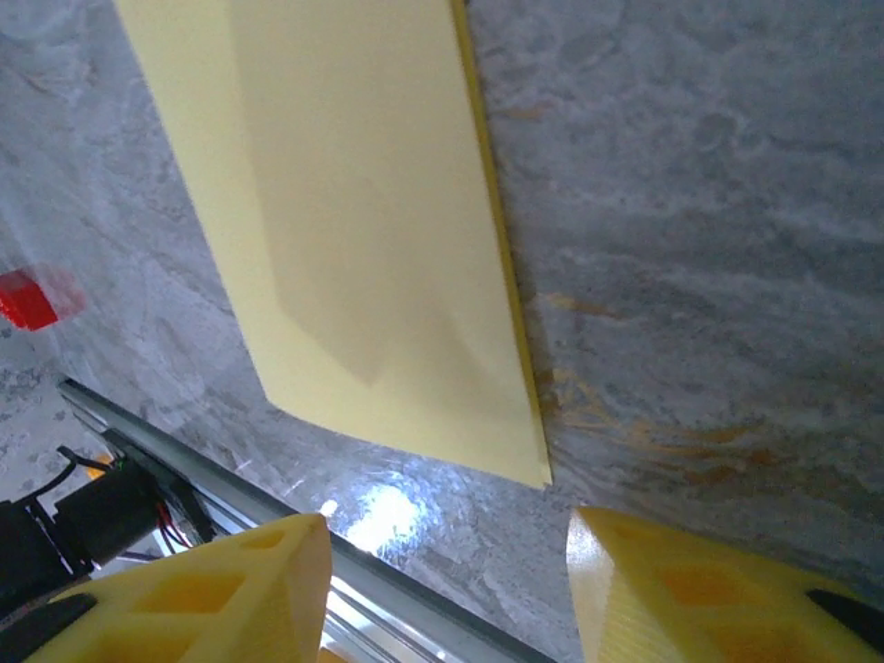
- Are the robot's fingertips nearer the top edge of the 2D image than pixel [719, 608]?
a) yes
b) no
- a) yes
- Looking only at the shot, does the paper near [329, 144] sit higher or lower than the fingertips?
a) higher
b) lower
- a) higher
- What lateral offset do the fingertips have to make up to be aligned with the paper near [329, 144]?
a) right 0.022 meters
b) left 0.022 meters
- b) left 0.022 meters
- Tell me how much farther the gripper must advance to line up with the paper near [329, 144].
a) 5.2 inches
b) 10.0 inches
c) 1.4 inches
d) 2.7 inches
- c) 1.4 inches
